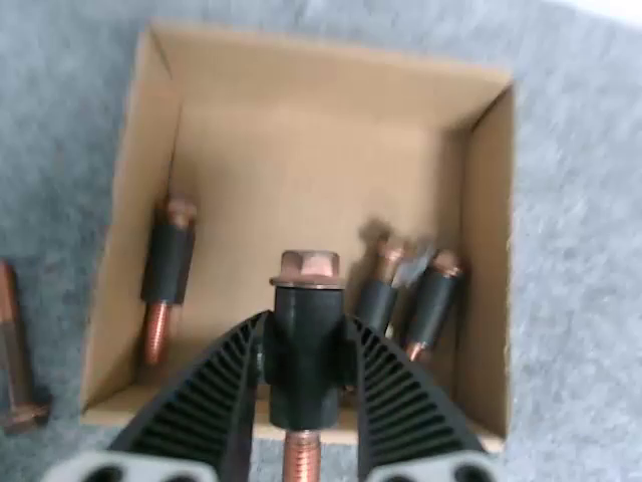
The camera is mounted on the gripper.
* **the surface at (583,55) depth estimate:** 270 mm
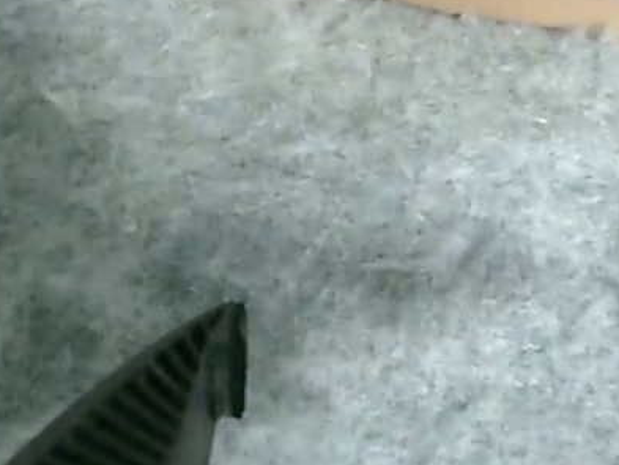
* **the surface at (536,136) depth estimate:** 179 mm
